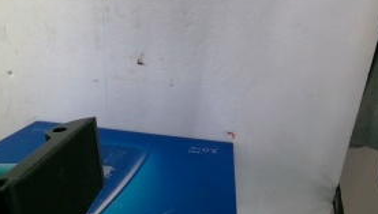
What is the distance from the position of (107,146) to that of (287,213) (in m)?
0.250

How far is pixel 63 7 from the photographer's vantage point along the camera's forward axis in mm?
336

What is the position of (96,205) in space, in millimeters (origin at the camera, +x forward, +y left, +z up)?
(234, 72, -77)

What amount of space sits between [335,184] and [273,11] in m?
0.232

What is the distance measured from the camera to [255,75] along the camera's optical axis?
33.3cm

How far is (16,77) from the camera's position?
367 mm

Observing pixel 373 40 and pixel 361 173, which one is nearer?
pixel 373 40

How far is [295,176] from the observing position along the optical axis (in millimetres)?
367

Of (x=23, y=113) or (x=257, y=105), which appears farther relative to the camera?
(x=23, y=113)

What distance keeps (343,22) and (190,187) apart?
0.768 feet

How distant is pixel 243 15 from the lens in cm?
31.6

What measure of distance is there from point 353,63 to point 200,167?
204 mm

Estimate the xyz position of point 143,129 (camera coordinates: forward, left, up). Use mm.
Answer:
(370, 54, -29)

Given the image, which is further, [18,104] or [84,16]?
[18,104]

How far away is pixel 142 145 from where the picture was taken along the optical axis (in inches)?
13.37

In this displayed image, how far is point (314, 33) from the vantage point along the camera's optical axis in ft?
1.025

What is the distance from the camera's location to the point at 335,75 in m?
0.323
